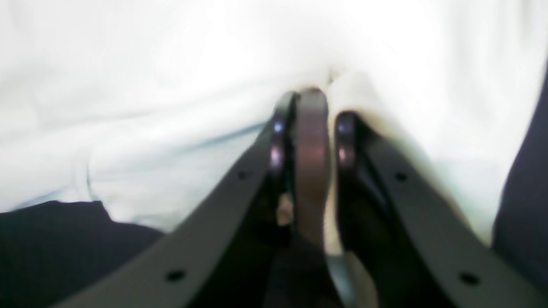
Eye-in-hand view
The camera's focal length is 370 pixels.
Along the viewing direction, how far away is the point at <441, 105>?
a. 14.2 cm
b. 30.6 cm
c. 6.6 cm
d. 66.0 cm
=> a. 14.2 cm
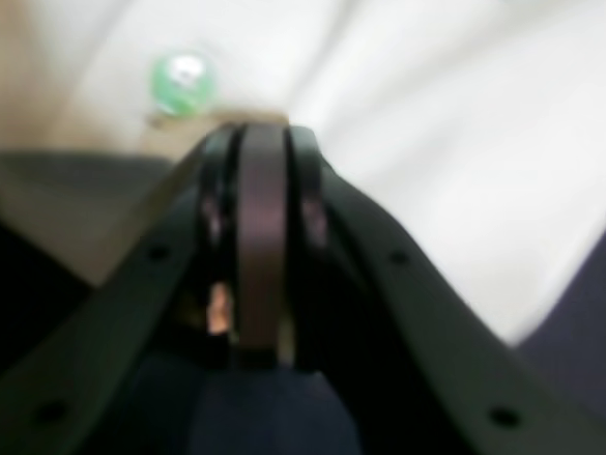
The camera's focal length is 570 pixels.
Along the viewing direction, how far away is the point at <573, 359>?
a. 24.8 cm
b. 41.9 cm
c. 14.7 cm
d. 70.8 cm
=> c. 14.7 cm
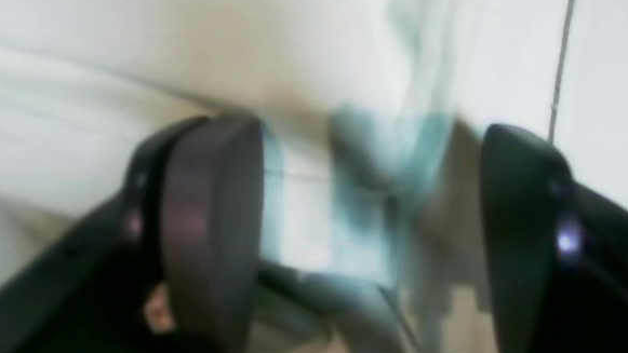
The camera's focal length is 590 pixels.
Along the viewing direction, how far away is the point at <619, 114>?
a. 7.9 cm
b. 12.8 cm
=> b. 12.8 cm
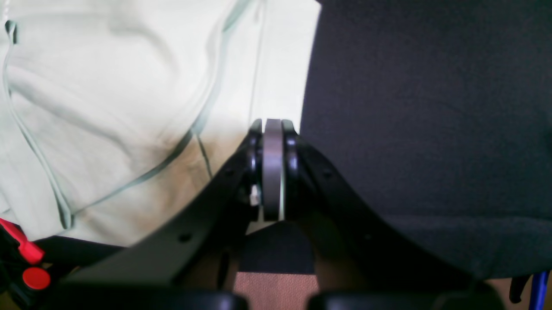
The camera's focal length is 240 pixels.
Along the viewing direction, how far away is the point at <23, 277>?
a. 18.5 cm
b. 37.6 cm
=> a. 18.5 cm
